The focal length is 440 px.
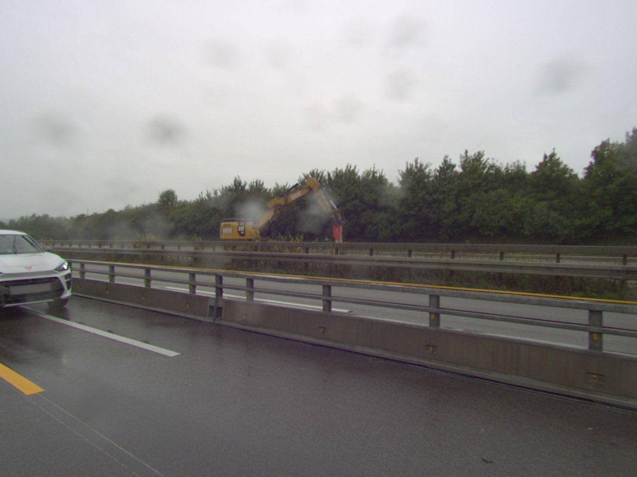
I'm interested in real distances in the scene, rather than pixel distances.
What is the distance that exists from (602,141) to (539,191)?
5160 mm

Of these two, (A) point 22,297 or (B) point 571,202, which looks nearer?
(A) point 22,297

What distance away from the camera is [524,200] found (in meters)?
34.0

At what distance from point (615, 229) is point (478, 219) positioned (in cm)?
882

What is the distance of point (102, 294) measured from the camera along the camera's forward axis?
9.57m

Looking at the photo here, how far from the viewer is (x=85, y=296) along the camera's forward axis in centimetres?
1011

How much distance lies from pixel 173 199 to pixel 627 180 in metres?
57.5

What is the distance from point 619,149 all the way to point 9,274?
37393 millimetres

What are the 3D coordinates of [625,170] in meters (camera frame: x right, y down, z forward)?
(20.24, -4.38, 30.07)

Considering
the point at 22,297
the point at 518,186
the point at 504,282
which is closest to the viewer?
the point at 22,297

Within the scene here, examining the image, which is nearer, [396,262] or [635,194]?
[396,262]

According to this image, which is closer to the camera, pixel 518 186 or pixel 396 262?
pixel 396 262

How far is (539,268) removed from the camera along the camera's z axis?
11.1 metres

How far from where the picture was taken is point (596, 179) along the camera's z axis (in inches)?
1216

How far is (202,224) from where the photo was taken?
56830mm

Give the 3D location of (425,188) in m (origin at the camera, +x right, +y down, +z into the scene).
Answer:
(9.63, -4.38, 40.24)

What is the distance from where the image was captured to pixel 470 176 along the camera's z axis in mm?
37250

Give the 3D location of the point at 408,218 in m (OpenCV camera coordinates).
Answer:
(8.29, -1.77, 41.14)

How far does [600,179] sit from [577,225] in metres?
3.37

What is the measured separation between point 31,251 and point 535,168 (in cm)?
3465

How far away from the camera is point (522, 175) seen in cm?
3605

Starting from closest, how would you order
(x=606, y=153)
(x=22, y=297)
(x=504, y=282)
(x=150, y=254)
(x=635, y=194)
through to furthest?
(x=22, y=297) → (x=504, y=282) → (x=150, y=254) → (x=635, y=194) → (x=606, y=153)

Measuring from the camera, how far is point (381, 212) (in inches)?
1741
